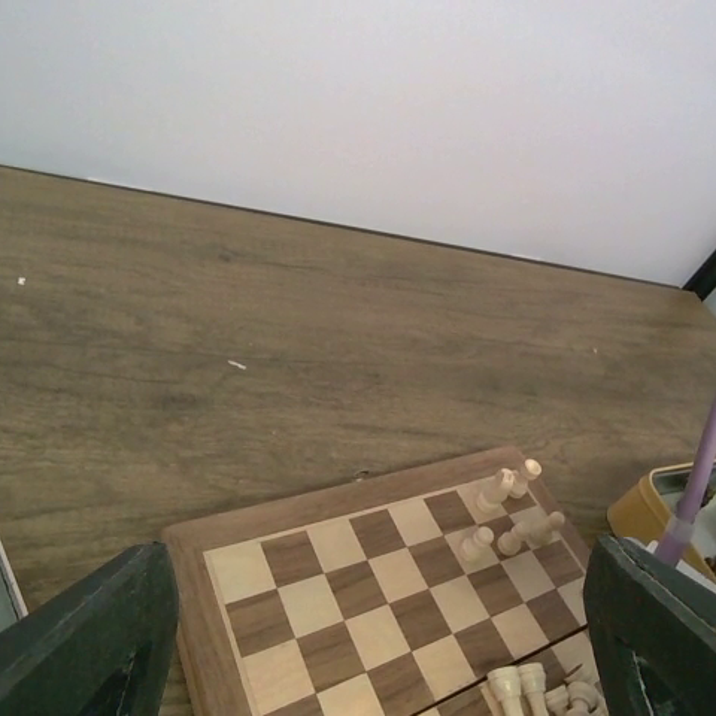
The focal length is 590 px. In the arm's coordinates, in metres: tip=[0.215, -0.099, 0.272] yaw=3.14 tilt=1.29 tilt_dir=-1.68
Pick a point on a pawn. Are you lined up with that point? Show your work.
Pawn: at (478, 543)
Going straight down, the gripper lands: below the picture
Error right in the picture ≈ 0.148 m
Error up in the picture ≈ 0.160 m
Picture right, in the arm's axes = (cos(yaw), sin(yaw)) = (cos(3.14), sin(3.14)) = (-1.000, 0.002)
Picture up, in the arm's axes = (-sin(yaw), cos(yaw)) = (-0.002, -1.000)
Move = error right × picture right + error up × picture up = 0.148 × (-1.000, 0.002) + 0.160 × (-0.002, -1.000) = (-0.148, -0.160) m
Goal = tip + move = (0.215, -0.099) + (-0.148, -0.160) = (0.067, -0.259) m
Distance to move = √((-0.148)² + (-0.160)²) = 0.218 m
Lined up (within 0.02 m)? 0.218 ≥ 0.02, so no
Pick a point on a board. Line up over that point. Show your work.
Board: at (334, 600)
Going straight down, the gripper lands: below the picture
Error right in the picture ≈ 0.054 m
Error up in the picture ≈ 0.113 m
Picture right, in the arm's axes = (cos(yaw), sin(yaw)) = (cos(3.14), sin(3.14)) = (-1.000, 0.002)
Picture up, in the arm's axes = (-sin(yaw), cos(yaw)) = (-0.002, -1.000)
Move = error right × picture right + error up × picture up = 0.054 × (-1.000, 0.002) + 0.113 × (-0.002, -1.000) = (-0.054, -0.113) m
Goal = tip + move = (0.215, -0.099) + (-0.054, -0.113) = (0.161, -0.212) m
Distance to move = √((-0.054)² + (-0.113)²) = 0.125 m
Lined up already (within 0.02 m)? 0.125 ≥ 0.02, so no
